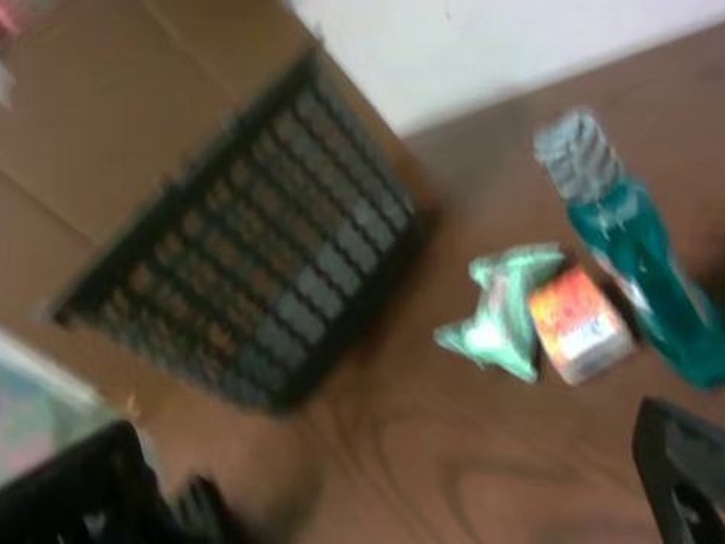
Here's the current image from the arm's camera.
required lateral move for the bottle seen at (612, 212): right
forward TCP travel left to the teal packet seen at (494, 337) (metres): 0.254
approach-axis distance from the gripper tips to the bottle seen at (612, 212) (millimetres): 152
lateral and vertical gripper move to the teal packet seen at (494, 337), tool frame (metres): right: 0.091 / down: 0.135
